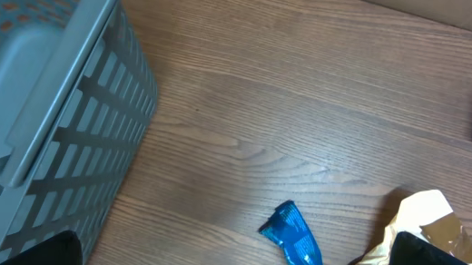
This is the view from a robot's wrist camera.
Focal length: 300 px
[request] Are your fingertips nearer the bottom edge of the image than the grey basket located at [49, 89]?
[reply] Yes.
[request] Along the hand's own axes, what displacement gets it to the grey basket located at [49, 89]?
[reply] Left by 8.9 cm, up by 3.3 cm and forward by 7.1 cm.
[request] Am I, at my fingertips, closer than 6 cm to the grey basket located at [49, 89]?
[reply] No.
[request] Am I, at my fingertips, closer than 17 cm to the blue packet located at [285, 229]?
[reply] No.
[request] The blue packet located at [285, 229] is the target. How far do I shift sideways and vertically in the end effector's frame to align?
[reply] Right by 7.1 cm and down by 19.2 cm.
